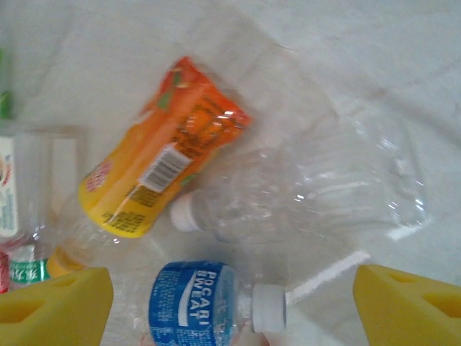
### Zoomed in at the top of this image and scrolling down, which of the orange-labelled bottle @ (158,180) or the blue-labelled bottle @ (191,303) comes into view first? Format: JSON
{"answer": "the orange-labelled bottle"}

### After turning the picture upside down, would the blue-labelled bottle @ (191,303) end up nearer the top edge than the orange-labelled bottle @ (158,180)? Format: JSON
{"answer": "yes"}

